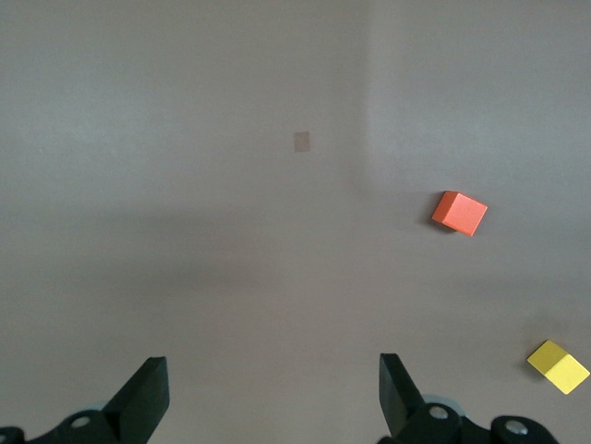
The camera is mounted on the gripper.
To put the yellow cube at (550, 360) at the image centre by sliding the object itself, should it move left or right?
left
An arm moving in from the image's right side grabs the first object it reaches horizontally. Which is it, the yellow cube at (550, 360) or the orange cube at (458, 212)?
the yellow cube
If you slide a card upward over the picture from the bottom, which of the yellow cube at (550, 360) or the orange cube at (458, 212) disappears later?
the orange cube
